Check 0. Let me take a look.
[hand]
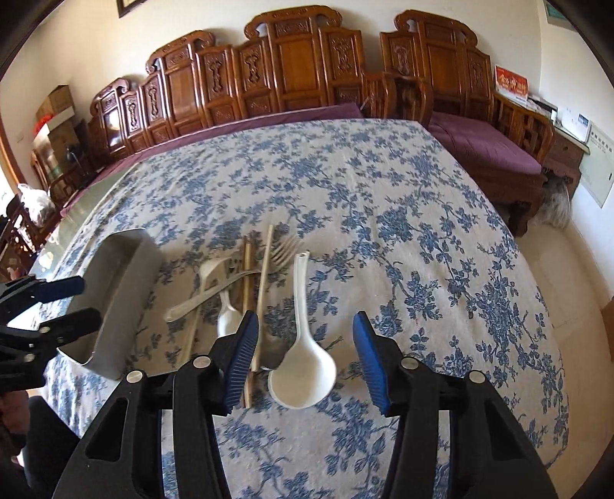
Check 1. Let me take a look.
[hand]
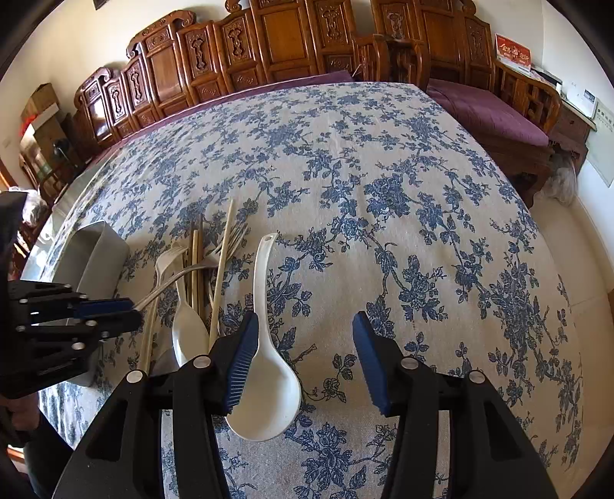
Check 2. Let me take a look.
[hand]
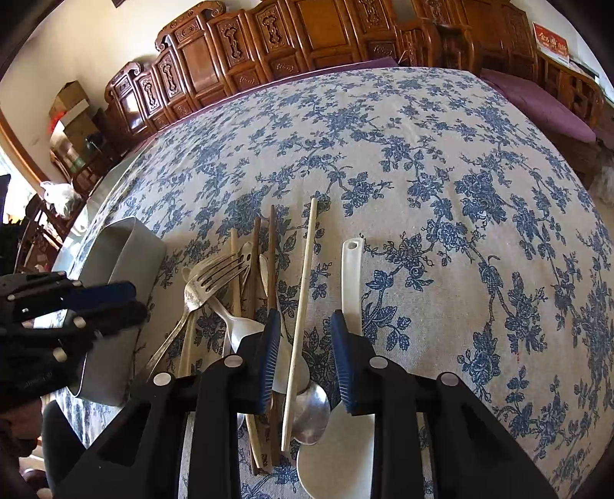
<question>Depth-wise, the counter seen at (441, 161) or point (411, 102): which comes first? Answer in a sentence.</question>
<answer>The closer one is the counter seen at (441, 161).</answer>
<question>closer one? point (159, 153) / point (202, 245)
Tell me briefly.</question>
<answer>Should be point (202, 245).</answer>
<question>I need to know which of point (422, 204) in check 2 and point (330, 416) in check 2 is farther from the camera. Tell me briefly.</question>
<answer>Point (422, 204) in check 2, I'd say.</answer>
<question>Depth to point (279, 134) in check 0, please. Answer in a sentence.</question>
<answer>I'd say 55.3 cm.</answer>
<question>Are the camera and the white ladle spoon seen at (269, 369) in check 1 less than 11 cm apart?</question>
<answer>No.</answer>
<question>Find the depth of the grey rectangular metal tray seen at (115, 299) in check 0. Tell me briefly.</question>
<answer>20.3 cm or so.</answer>
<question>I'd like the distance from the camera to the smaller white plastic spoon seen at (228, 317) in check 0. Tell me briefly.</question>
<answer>Approximately 21.1 cm.</answer>
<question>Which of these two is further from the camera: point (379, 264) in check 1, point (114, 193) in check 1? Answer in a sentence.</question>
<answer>Point (114, 193) in check 1 lies farther out.</answer>
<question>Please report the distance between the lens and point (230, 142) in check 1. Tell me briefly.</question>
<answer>Roughly 35.9 cm from the viewpoint.</answer>
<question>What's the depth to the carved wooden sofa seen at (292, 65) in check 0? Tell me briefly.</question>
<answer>Somewhere near 93.4 cm.</answer>
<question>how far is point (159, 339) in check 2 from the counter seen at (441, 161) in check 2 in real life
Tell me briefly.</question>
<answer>Looks like 32.2 cm.</answer>
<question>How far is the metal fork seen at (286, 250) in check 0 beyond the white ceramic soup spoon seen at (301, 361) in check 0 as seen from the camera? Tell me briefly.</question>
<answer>Approximately 9.9 cm.</answer>
